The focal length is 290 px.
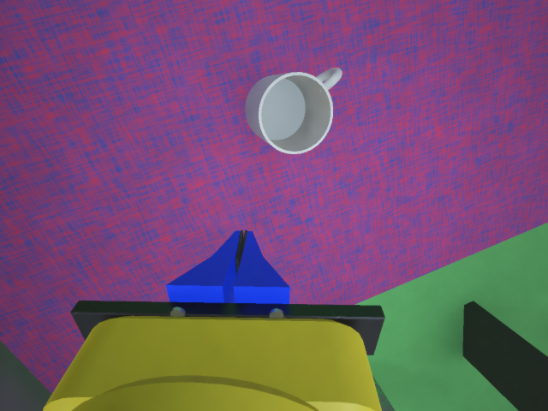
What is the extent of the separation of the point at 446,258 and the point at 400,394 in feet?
6.22

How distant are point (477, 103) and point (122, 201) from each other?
0.56 metres

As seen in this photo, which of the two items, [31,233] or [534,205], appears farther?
[534,205]

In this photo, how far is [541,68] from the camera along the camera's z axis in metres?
0.48

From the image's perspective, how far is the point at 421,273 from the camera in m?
0.58

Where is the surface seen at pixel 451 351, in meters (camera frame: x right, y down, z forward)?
(1.185, 0.974, 1.962)

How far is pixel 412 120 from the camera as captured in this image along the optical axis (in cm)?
45.5

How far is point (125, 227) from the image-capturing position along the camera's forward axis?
400 millimetres

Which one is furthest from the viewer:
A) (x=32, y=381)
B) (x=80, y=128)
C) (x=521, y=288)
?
(x=521, y=288)

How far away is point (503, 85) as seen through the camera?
0.47 meters

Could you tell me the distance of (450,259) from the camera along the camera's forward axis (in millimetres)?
593

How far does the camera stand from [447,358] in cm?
197.8

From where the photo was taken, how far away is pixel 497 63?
457 mm

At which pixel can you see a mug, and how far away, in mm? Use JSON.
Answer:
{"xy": [292, 110], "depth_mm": 397}

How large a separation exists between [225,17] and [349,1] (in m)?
0.16

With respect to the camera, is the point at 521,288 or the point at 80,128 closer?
the point at 80,128

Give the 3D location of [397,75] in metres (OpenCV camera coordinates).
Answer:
(0.178, -0.186, 0.422)

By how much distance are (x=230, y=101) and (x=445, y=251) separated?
496 millimetres
